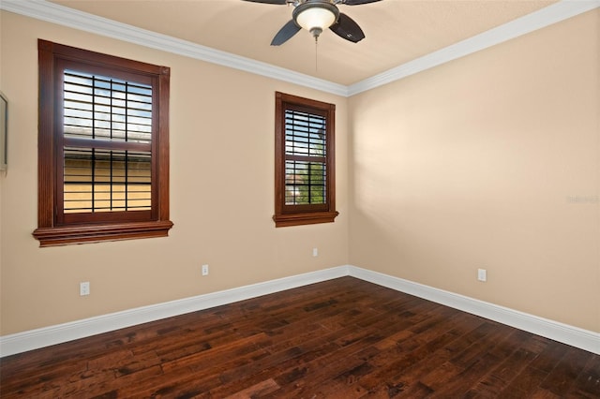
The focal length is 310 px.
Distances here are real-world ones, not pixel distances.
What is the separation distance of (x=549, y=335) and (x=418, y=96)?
2.77 m

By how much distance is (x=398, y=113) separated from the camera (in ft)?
13.1

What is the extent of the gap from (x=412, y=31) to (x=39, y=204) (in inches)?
144

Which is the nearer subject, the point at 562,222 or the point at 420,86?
the point at 562,222

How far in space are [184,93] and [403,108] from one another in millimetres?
2628

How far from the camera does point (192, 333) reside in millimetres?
2803

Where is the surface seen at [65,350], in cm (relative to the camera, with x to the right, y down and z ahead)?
(-191, 123, 252)

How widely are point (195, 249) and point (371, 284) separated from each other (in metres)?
2.39

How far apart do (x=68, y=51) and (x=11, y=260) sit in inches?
71.7

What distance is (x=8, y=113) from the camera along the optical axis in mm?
2473

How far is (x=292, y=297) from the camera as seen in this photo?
376 centimetres

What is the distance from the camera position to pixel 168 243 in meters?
3.19

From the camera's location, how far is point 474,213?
324cm

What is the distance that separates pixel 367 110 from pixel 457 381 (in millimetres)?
3407

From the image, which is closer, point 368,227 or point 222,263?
point 222,263

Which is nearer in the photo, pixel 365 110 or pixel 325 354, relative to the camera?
pixel 325 354

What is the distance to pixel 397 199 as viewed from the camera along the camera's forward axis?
159 inches

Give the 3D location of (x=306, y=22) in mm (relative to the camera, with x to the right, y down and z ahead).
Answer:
(40, -1174, 2057)

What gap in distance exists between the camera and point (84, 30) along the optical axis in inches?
108

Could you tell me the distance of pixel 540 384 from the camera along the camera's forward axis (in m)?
2.08

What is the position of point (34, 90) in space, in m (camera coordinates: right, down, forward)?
(-2.19, -0.90, 2.55)

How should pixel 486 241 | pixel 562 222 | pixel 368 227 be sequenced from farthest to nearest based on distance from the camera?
pixel 368 227 → pixel 486 241 → pixel 562 222

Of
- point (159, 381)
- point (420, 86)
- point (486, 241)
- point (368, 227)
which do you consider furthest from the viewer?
point (368, 227)
